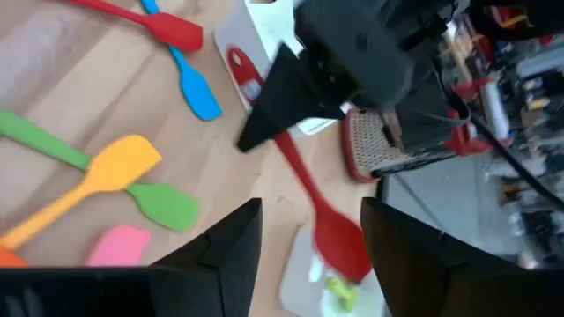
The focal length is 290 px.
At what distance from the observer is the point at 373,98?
12.4cm

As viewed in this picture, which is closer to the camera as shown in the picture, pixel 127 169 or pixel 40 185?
pixel 40 185

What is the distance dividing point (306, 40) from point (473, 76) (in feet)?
1.51

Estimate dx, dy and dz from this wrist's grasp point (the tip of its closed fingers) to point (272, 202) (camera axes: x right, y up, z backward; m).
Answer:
(-0.026, -0.041, -0.304)

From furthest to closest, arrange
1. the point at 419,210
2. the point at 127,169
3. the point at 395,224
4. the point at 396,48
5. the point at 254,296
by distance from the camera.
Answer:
the point at 419,210
the point at 254,296
the point at 127,169
the point at 396,48
the point at 395,224

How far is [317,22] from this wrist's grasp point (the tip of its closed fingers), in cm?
7.8

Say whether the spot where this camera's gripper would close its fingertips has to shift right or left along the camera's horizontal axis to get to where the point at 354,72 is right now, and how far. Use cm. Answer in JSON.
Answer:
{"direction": "right", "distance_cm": 2.0}

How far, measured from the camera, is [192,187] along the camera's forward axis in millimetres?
329

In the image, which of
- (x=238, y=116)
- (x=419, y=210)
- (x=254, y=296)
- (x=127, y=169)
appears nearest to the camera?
(x=127, y=169)

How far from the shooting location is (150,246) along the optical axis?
28.4cm

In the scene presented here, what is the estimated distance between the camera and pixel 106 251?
0.24m

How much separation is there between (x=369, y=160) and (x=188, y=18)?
0.38 meters

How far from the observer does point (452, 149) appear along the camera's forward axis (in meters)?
0.45

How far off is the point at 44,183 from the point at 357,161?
1.525 ft

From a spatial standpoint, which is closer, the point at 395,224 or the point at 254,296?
the point at 395,224

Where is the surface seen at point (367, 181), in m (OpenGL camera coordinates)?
(0.171, -0.043, -0.584)

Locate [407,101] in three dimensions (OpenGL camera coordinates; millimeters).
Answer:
(88, 42, -201)

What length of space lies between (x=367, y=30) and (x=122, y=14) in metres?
0.29

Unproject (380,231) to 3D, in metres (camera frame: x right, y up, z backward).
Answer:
(0.030, -0.022, -0.088)

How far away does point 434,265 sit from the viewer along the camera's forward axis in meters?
0.06

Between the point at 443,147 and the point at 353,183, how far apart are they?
0.18 m

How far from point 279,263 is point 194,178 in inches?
6.78

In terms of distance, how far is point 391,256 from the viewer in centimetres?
8.2

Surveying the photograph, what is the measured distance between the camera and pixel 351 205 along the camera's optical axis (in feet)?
1.83

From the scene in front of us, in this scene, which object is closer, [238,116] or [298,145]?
[238,116]

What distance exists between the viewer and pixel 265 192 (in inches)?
16.01

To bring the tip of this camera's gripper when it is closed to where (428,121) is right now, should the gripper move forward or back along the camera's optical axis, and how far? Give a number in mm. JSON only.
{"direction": "forward", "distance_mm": 93}
